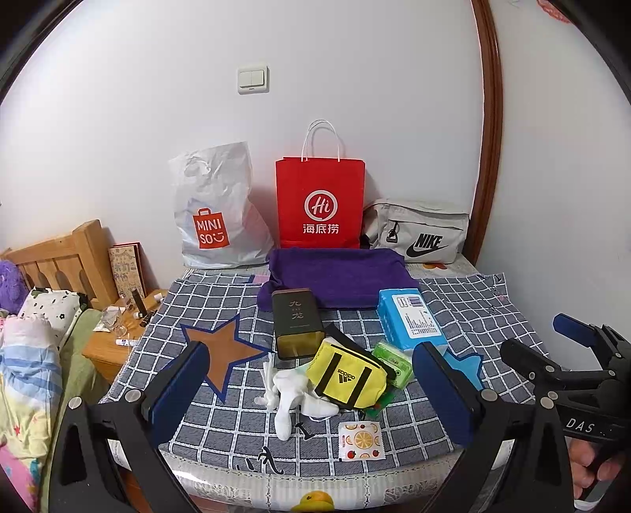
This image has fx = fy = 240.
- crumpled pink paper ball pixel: Not found
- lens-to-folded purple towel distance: 62 centimetres
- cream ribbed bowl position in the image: Not in frame
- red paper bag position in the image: (320,205)
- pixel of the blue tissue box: (410,320)
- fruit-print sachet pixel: (361,434)
